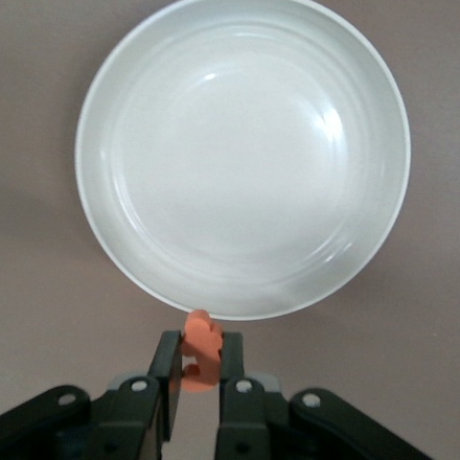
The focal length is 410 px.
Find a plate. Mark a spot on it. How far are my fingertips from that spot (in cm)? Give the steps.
Where the fingertips would meet: pixel (203, 358), depth ≈ 16.4 cm
Plate: pixel (243, 151), depth ≈ 25.7 cm
Ahead = object depth − fingertip depth = 25.7 − 16.4 = 9.3 cm
Right of the fingertips ≈ 1.9 cm
Down from the fingertips ≈ -9.8 cm
Straight-line distance = √(ahead² + right² + down²) = √(9.3² + 1.9² + (-9.8)²) = 13.6 cm
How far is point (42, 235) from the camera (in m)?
0.271
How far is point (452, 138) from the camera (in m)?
0.266
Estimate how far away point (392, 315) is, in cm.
29.9
